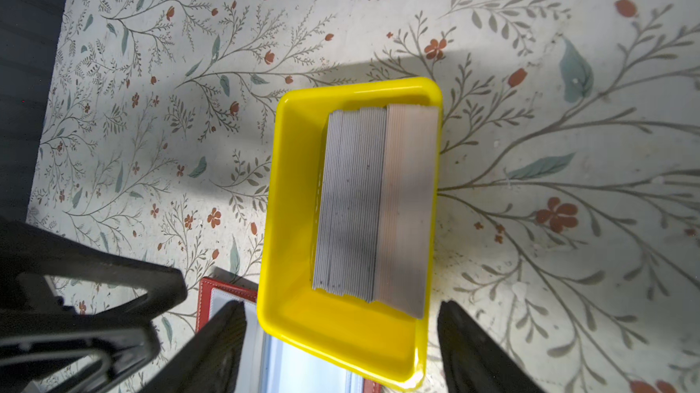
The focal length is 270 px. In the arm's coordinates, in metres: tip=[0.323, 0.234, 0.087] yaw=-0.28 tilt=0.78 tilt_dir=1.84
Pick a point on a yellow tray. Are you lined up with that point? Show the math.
Yellow tray: at (361, 335)
Where the gripper would land if it went straight down: (368, 294)
Offset right in the picture: about -0.012 m
Offset up in the picture: about -0.025 m
Picture right, in the arm's axes = (cos(yaw), sin(yaw)) = (cos(-0.28), sin(-0.28)) = (0.961, -0.276)
Picture up, in the arm's axes = (-sin(yaw), cos(yaw)) = (0.276, 0.961)
Move = offset right * picture right + offset up * picture up = -0.012 * (0.961, -0.276) + (-0.025) * (0.276, 0.961) = (-0.018, -0.021) m
Goal = tip + move = (0.323, 0.234) + (-0.018, -0.021) = (0.305, 0.213) m
Length of the move = sqrt((-0.018)^2 + (-0.021)^2) = 0.028 m
Lined up (within 0.02 m)? 0.028 >= 0.02, so no
